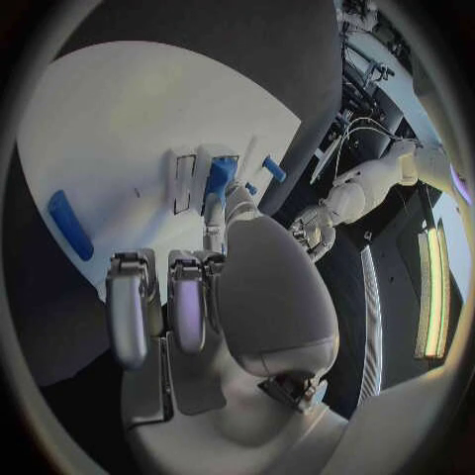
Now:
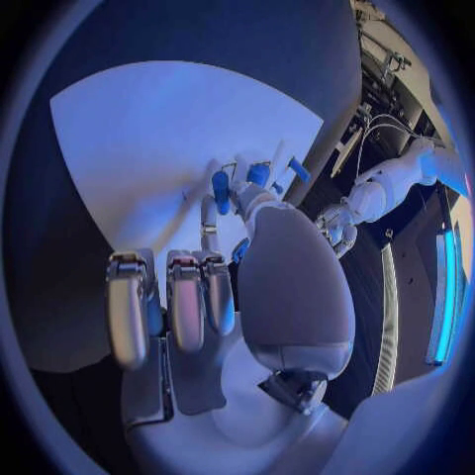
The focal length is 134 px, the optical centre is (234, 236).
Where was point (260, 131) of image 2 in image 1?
[228, 121]
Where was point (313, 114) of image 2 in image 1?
[292, 114]
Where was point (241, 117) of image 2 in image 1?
[204, 103]
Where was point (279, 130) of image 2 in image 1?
[251, 123]
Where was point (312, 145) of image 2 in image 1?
[289, 146]
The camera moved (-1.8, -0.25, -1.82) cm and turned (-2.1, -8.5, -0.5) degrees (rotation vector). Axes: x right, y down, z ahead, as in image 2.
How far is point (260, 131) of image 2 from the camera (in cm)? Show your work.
In image 1: (228, 121)
Lens distortion: too large to triangulate
Depth ≈ 13.1 cm
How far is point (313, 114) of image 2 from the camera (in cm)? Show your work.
In image 1: (292, 114)
Lens distortion: too large to triangulate
Depth ≈ 17.3 cm
